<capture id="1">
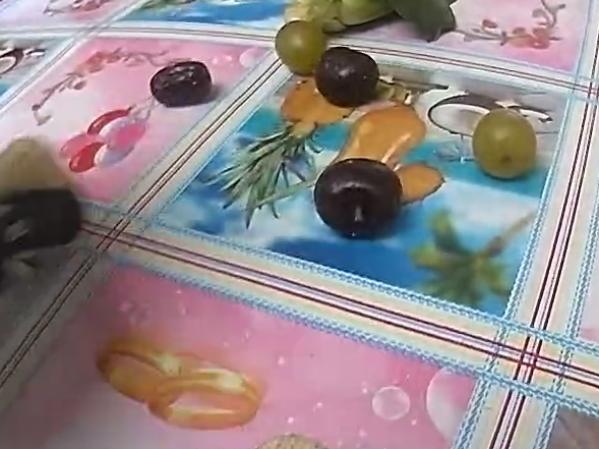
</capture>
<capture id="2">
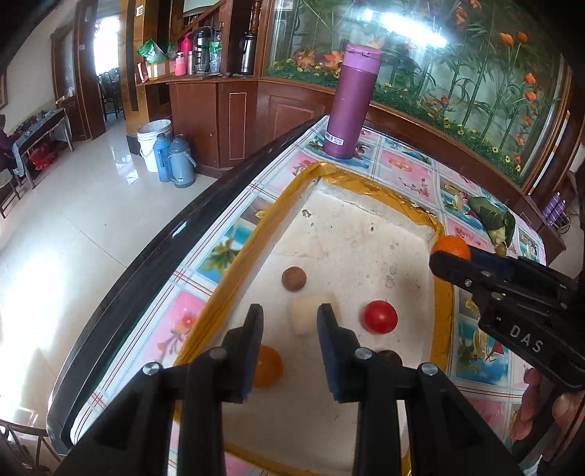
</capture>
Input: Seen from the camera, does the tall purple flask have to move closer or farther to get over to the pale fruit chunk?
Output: Closer.
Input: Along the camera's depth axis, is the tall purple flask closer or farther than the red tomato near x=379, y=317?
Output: Farther.
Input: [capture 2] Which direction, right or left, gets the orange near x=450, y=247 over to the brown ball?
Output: Left.
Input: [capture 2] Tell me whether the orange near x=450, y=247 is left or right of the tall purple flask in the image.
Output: Right.
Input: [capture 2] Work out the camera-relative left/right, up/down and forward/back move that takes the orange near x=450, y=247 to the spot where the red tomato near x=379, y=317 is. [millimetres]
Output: 41 millimetres left / 58 millimetres down / 40 millimetres forward.
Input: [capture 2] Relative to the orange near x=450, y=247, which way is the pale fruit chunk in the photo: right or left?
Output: Left.
